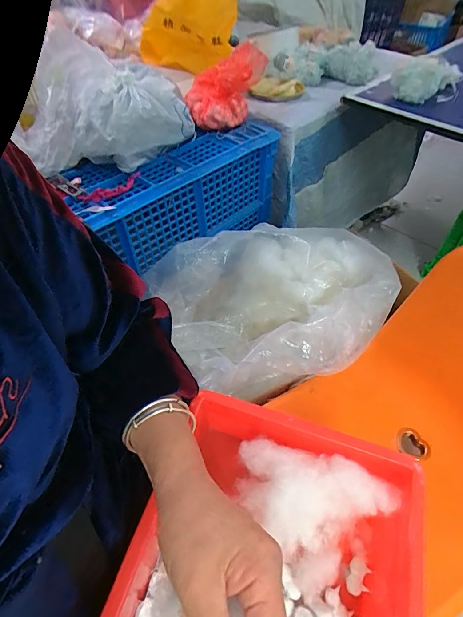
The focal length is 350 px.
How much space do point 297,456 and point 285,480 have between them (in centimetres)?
2.9

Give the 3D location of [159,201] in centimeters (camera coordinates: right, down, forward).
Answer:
(-12.1, -18.0, 59.0)

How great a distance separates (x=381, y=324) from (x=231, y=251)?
28.5 centimetres

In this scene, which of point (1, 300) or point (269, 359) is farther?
point (269, 359)

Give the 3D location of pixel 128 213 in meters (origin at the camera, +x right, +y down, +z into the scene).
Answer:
(-0.163, -0.150, 0.555)

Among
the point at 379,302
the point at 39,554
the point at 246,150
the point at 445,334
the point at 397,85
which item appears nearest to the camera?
the point at 39,554

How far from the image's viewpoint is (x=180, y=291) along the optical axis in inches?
24.57

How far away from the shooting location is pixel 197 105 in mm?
681

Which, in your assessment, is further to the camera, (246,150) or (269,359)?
(246,150)

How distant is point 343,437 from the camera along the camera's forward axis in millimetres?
361

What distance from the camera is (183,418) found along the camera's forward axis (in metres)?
0.31

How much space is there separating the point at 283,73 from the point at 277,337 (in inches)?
24.48

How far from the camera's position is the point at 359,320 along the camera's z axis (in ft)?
1.96

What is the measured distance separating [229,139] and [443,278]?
1.478 ft

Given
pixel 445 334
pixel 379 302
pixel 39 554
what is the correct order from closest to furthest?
1. pixel 39 554
2. pixel 445 334
3. pixel 379 302

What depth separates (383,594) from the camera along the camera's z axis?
1.143 feet

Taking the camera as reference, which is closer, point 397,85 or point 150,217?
point 150,217

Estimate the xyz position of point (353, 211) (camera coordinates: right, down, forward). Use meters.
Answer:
(0.431, -0.346, 1.245)

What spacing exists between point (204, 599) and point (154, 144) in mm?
565

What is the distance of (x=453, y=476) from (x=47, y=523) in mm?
522

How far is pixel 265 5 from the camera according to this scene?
107.0 centimetres

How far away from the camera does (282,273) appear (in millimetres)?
698

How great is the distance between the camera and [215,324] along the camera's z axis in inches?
24.21
